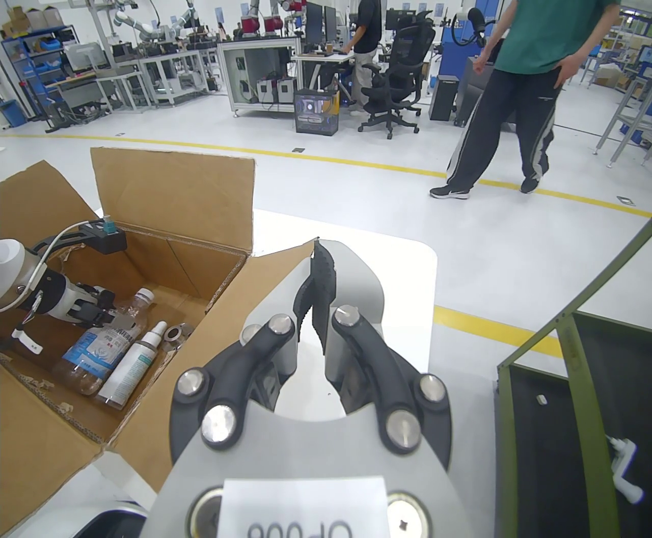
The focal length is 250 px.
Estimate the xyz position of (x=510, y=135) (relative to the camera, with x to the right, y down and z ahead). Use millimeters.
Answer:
(2189, -1433, 2560)

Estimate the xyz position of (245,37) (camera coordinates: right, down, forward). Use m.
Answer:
(-0.863, -2.769, 2.830)

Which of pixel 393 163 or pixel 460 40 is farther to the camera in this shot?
pixel 460 40

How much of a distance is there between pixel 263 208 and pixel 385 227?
869 mm

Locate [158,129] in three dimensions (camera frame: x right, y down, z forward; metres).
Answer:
(-2.123, -1.800, 3.185)

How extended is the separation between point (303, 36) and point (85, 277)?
3.355 m

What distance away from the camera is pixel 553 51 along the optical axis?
995mm

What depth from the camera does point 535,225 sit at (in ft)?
4.907

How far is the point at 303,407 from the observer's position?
34.2 cm

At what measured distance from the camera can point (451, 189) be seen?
5.547ft

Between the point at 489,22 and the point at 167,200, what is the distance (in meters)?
3.778

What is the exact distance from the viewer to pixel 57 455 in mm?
168

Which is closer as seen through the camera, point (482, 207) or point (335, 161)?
point (482, 207)

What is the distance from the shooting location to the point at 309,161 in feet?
7.354

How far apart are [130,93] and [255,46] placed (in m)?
2.648

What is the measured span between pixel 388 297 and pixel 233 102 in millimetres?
3743

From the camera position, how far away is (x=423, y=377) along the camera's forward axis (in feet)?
0.227

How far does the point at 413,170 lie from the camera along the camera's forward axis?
2.036m

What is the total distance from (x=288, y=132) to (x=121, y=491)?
121.15 inches

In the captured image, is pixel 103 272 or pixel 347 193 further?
pixel 347 193

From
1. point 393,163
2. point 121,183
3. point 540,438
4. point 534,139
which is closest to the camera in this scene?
point 121,183

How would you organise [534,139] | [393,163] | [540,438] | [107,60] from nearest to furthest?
[540,438] → [534,139] → [393,163] → [107,60]

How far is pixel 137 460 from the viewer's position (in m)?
0.168
